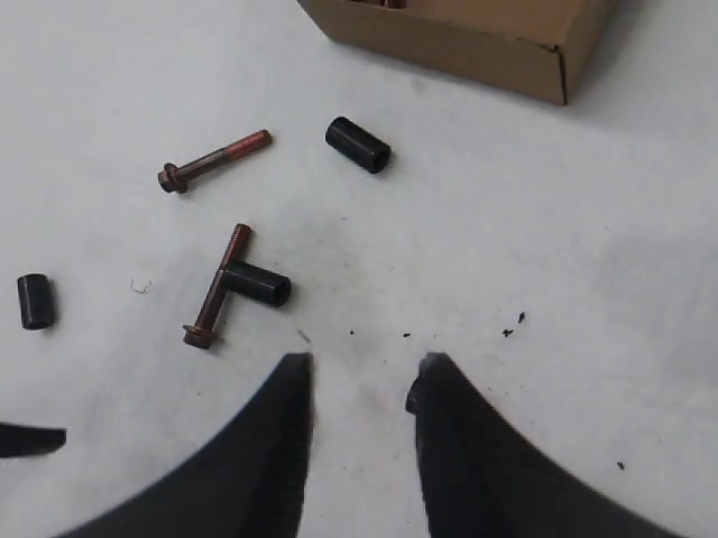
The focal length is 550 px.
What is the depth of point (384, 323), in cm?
28.3
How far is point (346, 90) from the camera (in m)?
0.324
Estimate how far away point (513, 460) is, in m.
0.079
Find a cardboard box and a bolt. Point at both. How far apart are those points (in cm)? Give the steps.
Cardboard box: at (530, 47), depth ≈ 23.6 cm
Bolt: at (173, 178), depth ≈ 33.7 cm
Gap in the image plane ≈ 19.3 cm
Depth gap = 33.7 - 23.6 = 10.1 cm
Total distance = sqrt(gap in the image plane^2 + depth gap^2) = sqrt(19.3^2 + 10.1^2) = 21.8 cm
